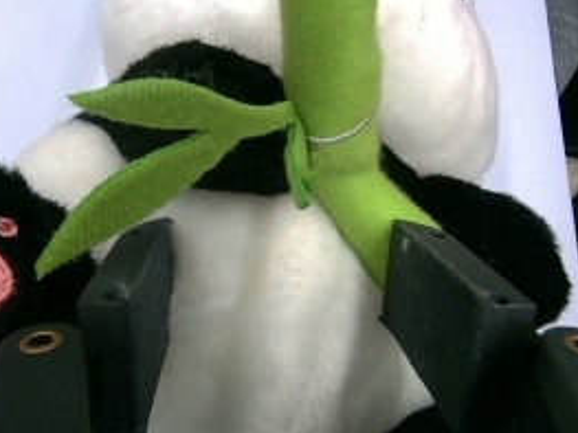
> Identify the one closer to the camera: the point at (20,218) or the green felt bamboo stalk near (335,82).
The point at (20,218) is closest.
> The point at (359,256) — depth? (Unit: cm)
Approximately 10.1 cm.
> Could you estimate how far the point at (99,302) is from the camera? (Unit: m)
Somewhere near 0.065 m.
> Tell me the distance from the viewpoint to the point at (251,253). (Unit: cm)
Approximately 9.6 cm.
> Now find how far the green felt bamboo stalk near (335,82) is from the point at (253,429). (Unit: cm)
About 7.8 cm apart.
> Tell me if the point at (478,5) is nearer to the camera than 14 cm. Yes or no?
no
